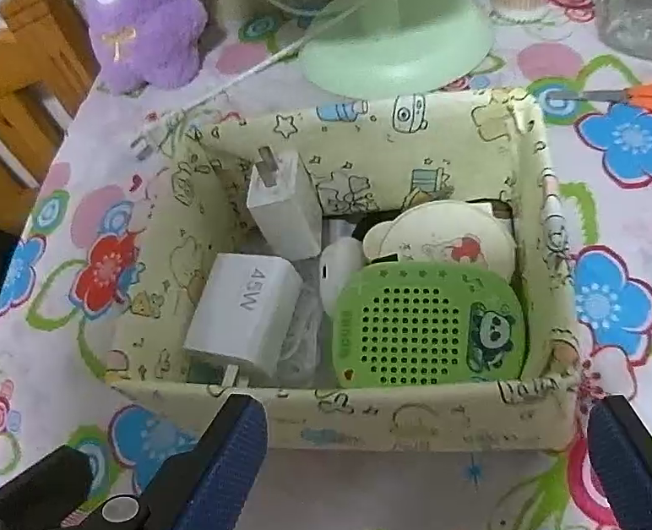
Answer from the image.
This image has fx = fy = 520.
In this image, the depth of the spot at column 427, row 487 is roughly 246 millimeters.
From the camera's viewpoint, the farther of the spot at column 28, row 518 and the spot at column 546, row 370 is the spot at column 546, row 370.
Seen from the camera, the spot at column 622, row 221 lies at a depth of 291 millimeters.
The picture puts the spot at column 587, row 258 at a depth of 285 millimeters.
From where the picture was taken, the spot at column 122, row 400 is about 321 millimeters away.
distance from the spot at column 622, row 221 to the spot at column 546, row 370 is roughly 169 millimeters
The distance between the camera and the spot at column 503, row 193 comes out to 286 millimeters.
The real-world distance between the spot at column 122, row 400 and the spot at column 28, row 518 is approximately 221 millimeters.
